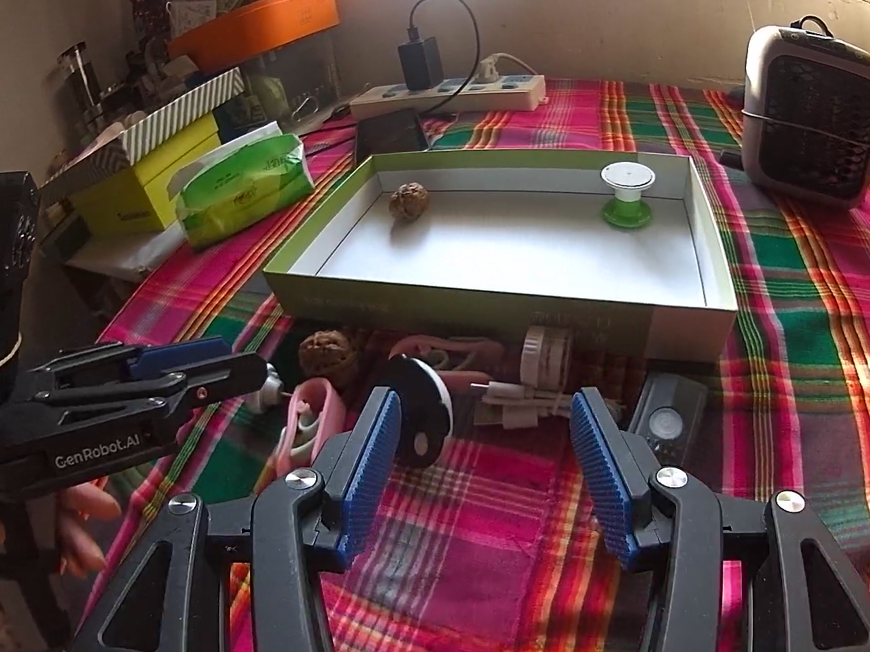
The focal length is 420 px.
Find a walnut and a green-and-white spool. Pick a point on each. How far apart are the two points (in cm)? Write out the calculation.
Walnut: pixel (410, 201), depth ≈ 27.5 cm
Green-and-white spool: pixel (628, 194), depth ≈ 24.1 cm
Difference in the image plane ≈ 13.8 cm
Depth difference = 27.5 − 24.1 = 3.4 cm
Straight-line distance = √(difference in the image plane² + depth difference²) = √(13.8² + 3.4²) = 14.2 cm
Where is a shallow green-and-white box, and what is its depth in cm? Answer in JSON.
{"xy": [499, 305], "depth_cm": 17.8}
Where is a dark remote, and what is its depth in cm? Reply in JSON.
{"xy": [669, 421], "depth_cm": 13.5}
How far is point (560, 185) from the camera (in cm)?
28.6
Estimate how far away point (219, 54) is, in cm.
44.3
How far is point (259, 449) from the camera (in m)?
0.170
